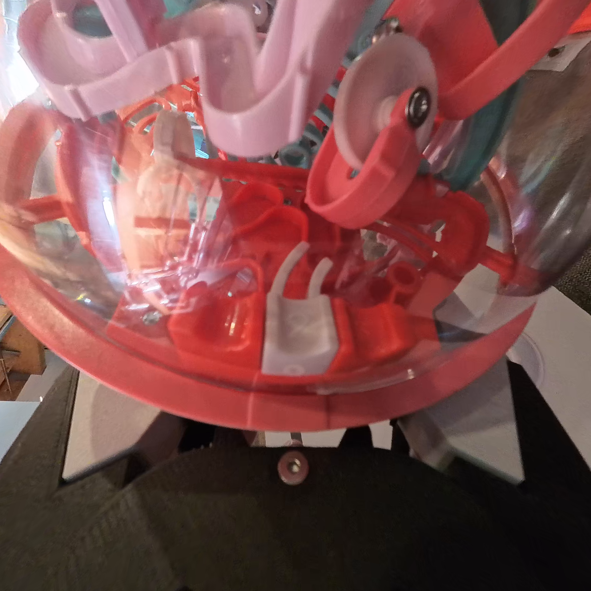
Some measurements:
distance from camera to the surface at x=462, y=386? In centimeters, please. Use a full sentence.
From where the picture was taken, the surface at x=462, y=386 is about 6 cm away.
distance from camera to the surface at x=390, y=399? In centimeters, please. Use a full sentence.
From where the picture was taken, the surface at x=390, y=399 is about 6 cm away.
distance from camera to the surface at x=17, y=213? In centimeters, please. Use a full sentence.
From where the picture was taken, the surface at x=17, y=213 is about 5 cm away.
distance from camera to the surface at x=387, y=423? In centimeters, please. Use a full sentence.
From where the picture was taken, the surface at x=387, y=423 is about 42 cm away.
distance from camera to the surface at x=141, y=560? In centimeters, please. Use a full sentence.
From where the picture was taken, the surface at x=141, y=560 is about 4 cm away.
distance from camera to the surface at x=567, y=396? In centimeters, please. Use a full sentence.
From where the picture was taken, the surface at x=567, y=396 is about 26 cm away.
